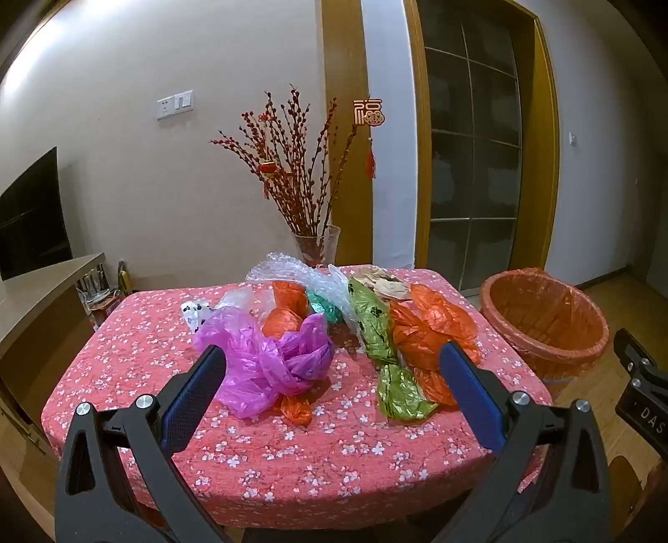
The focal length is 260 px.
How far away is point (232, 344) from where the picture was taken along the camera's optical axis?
0.857ft

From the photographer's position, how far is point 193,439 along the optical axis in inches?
7.41

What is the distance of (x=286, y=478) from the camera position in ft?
0.535

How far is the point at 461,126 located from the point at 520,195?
2.161 feet

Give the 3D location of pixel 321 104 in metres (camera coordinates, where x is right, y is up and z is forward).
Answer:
(-0.042, 0.618, 0.810)

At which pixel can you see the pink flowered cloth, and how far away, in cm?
[317,450], 19.1 cm

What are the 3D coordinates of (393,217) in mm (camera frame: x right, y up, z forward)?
(245, 222, 1019)

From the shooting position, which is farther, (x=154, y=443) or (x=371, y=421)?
(x=371, y=421)

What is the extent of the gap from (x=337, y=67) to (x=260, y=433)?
1.052 meters

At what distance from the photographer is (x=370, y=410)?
9.09 inches

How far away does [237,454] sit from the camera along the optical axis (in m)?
0.181

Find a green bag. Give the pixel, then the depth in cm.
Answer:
(375,334), 28.6 cm

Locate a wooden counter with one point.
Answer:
[37,292]

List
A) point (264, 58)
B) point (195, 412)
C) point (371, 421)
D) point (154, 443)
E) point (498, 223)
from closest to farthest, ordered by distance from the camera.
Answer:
point (154, 443), point (195, 412), point (371, 421), point (264, 58), point (498, 223)

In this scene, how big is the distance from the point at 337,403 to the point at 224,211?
2.916 ft

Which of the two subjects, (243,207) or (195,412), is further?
(243,207)

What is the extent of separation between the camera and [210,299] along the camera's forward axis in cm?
43.8

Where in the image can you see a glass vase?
(317, 247)

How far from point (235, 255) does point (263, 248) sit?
0.401 feet

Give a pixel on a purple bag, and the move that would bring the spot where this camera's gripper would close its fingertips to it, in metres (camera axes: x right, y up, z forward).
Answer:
(275, 355), offset (-0.054, -0.044, 0.099)

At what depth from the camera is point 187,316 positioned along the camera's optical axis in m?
0.285

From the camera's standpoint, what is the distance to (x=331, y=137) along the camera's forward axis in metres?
0.850
